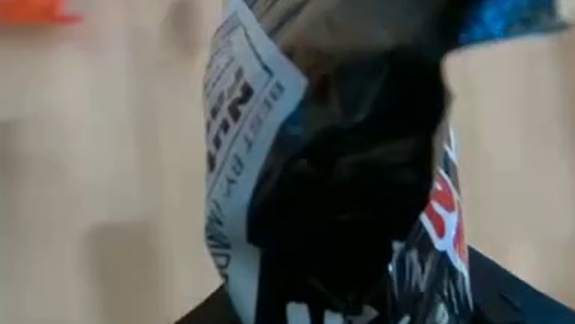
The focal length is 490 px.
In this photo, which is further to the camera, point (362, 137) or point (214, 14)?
point (214, 14)

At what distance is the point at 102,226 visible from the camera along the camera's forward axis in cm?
26.5

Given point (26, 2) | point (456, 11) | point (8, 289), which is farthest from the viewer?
point (8, 289)

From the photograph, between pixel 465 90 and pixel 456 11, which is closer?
pixel 456 11

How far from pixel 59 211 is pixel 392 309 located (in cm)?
24.3

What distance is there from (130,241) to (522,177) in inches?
8.29

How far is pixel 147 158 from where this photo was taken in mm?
266

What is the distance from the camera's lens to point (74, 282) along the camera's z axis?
26.4 centimetres

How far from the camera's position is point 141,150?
0.266 metres

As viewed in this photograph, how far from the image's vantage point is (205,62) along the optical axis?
266mm

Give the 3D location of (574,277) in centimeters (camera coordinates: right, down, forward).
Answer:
(15.2, 6.1, 25.3)

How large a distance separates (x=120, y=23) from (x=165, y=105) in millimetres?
51

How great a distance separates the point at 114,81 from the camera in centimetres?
26.8

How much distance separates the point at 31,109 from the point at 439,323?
0.262 metres

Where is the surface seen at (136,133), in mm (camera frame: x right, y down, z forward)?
(-80, -15, 266)

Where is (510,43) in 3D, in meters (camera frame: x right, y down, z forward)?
(0.121, -0.065, 0.260)

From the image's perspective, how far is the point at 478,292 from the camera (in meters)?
0.070

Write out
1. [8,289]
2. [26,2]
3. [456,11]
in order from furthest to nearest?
[8,289] → [26,2] → [456,11]

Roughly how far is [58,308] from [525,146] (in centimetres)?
26.2

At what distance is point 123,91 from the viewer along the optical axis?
0.268m

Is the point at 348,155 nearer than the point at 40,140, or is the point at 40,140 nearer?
the point at 348,155

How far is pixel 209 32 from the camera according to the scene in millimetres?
267

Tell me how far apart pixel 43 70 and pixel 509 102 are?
25.2 centimetres
